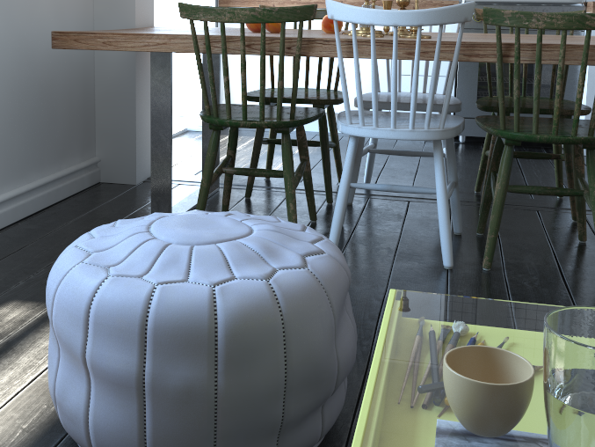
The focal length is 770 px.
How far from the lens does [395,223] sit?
3.02 meters

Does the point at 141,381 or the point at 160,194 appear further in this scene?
the point at 160,194

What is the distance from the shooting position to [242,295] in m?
1.31

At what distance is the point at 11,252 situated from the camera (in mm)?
2548

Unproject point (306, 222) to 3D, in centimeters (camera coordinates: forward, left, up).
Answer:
(301, -3, 1)

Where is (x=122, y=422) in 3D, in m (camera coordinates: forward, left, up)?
(1.33, 0.29, -0.33)

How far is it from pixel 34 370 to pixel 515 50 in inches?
62.8

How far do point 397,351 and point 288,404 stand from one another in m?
7.94

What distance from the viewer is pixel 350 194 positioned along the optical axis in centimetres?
327

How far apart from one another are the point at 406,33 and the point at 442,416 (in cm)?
738

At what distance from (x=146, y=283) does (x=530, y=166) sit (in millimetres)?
3247

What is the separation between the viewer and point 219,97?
3.35m

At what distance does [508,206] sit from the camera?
3.32m

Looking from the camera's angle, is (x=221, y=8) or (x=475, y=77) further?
(x=475, y=77)

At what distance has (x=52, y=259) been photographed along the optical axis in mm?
2499

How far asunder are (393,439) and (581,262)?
302 inches

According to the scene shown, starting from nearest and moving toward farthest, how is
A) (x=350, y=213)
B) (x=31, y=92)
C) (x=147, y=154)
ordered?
(x=31, y=92)
(x=350, y=213)
(x=147, y=154)

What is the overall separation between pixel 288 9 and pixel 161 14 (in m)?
12.1

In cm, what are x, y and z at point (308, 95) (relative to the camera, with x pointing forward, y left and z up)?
(329, -5, 55)

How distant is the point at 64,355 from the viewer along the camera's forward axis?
1.40 m

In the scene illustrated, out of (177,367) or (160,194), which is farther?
(160,194)

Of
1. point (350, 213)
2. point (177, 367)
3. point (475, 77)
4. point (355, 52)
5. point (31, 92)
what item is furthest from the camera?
point (475, 77)

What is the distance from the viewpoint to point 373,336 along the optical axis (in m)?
2.01
